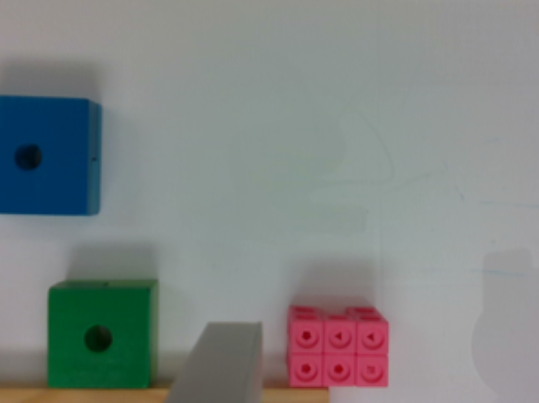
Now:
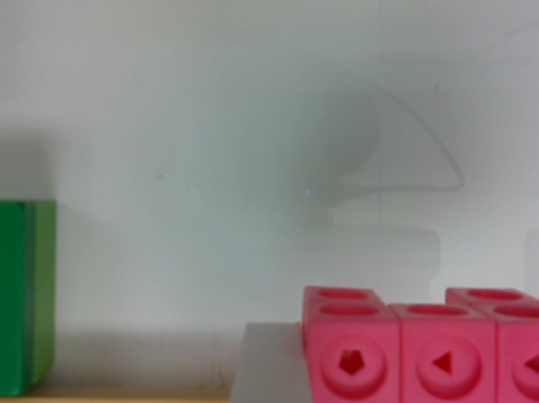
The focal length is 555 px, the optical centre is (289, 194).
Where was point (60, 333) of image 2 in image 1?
[161, 352]
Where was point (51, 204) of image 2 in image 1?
[156, 283]
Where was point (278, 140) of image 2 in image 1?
[280, 244]
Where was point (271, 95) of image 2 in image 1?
[276, 219]
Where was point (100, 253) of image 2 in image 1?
[182, 308]
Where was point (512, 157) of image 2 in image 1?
[413, 251]
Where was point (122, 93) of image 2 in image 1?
[194, 220]
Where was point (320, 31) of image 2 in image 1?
[303, 183]
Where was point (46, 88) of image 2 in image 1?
[153, 219]
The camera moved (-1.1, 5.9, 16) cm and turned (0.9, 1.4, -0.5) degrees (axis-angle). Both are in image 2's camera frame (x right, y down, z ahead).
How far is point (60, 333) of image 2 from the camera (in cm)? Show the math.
In image 1: (161, 352)
Lens distortion: small
Without the rotation = (161, 352) rotated by (-0.9, -1.4, 0.5) degrees = (145, 361)
Parallax in x = 145 − 60 = 85 px
Pixels from centre = 145 − 289 = -144 px
Depth = (focal length × move right − pixels from centre × move ahead) ÷ parallax = (555 × (-1.1) − (-144) × 16) ÷ 85 = (-610.5 − (-2304)) ÷ 85 = 1693.5 ÷ 85 = 19.9 cm
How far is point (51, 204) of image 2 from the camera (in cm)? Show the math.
In image 1: (156, 283)
Lens distortion: small
Without the rotation = (156, 283) rotated by (-0.9, -1.4, 0.5) degrees = (140, 291)
Parallax in x = 140 − 51 = 89 px
Pixels from centre = 140 − 289 = -149 px
Depth = (focal length × move right − pixels from centre × move ahead) ÷ parallax = (555 × (-1.1) − (-149) × 16) ÷ 89 = (-610.5 − (-2384)) ÷ 89 = 1773.5 ÷ 89 = 19.9 cm
